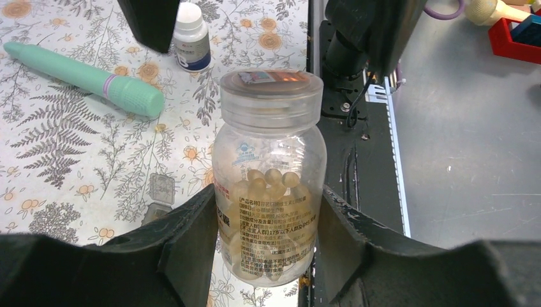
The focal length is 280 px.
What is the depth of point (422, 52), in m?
0.50
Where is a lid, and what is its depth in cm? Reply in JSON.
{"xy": [271, 98], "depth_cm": 9.0}
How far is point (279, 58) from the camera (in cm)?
45.4
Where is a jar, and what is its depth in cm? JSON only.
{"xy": [269, 150], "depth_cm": 9.9}
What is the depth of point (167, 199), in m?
0.34
